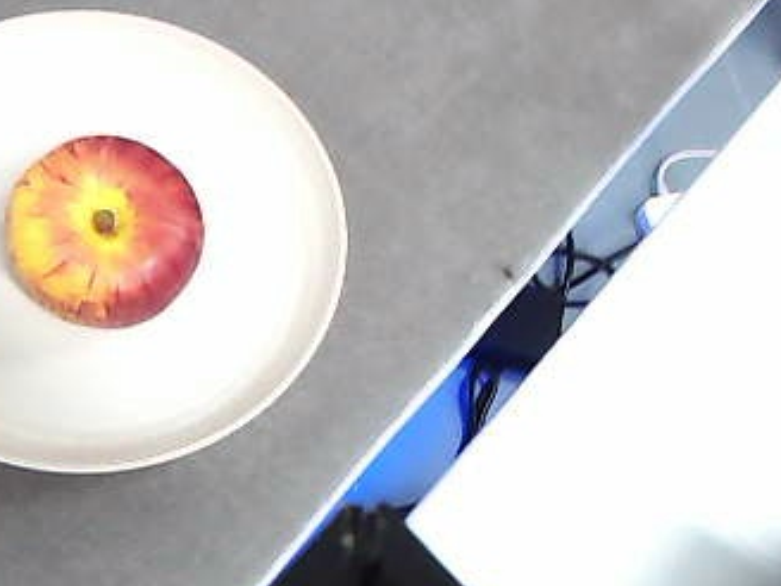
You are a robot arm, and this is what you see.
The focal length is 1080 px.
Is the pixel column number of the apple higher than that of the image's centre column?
no
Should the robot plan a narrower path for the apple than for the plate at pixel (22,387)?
yes
